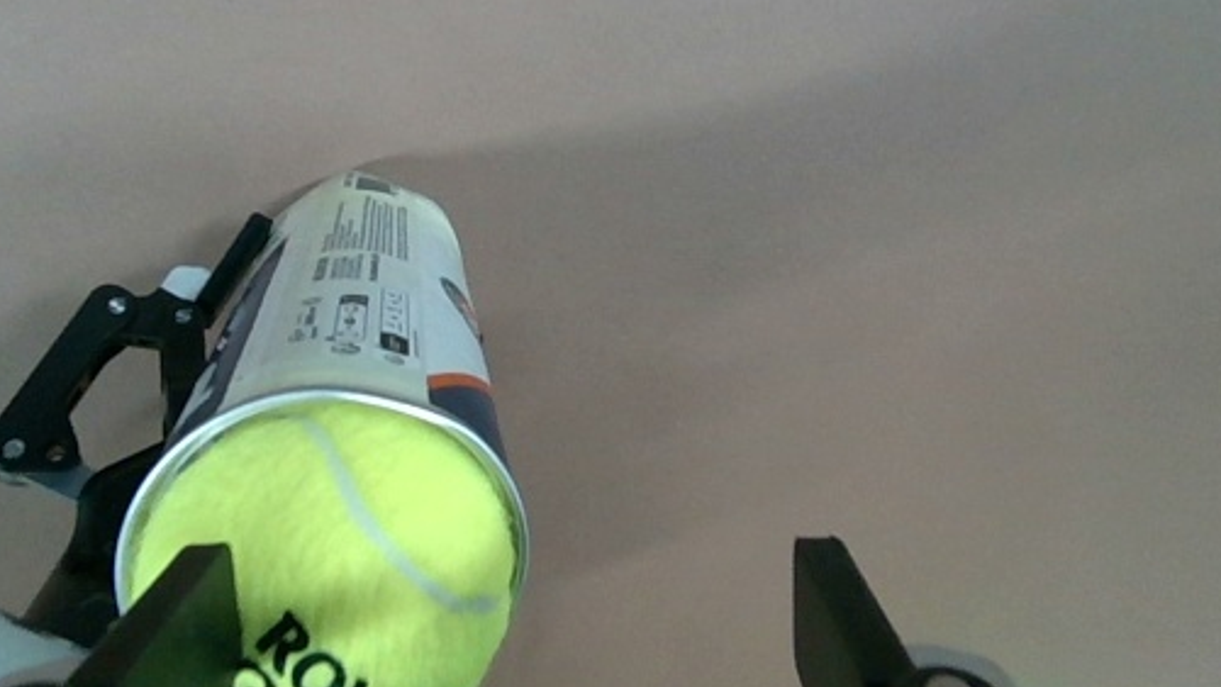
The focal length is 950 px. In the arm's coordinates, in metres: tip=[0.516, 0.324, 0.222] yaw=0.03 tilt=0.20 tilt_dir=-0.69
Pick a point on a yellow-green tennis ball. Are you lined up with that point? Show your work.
Yellow-green tennis ball: pixel (366, 527)
Spot straight below the gripper: (513, 521)
Gap right in the picture ≈ -0.025 m
Gap up in the picture ≈ 0.008 m
Picture right, in the arm's axes = (cos(yaw), sin(yaw)) = (cos(0.03), sin(0.03)) = (1.000, 0.030)
Picture up, in the arm's axes = (-sin(yaw), cos(yaw)) = (-0.030, 1.000)
Move = gap right · picture right + gap up · picture up = -0.025 · (1.000, 0.030) + 0.008 · (-0.030, 1.000) = (-0.025, 0.007) m
Target = tip + move = (0.516, 0.324) + (-0.025, 0.007) = (0.491, 0.331) m
Distance to move = √((-0.025)² + 0.007²) = 0.026 m
Lined up (within 0.02 m)? 0.026 ≥ 0.02, so no
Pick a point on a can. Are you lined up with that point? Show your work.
Can: pixel (349, 313)
Spot straight below the gripper: (513, 521)
Gap right in the picture ≈ -0.030 m
Gap up in the picture ≈ 0.028 m
Picture right, in the arm's axes = (cos(yaw), sin(yaw)) = (cos(0.03), sin(0.03)) = (1.000, 0.030)
Picture up, in the arm's axes = (-sin(yaw), cos(yaw)) = (-0.030, 1.000)
Move = gap right · picture right + gap up · picture up = -0.030 · (1.000, 0.030) + 0.028 · (-0.030, 1.000) = (-0.031, 0.027) m
Target = tip + move = (0.516, 0.324) + (-0.031, 0.027) = (0.485, 0.351) m
Distance to move = √((-0.031)² + 0.027²) = 0.041 m
Lined up (within 0.02 m)? 0.041 ≥ 0.02, so no
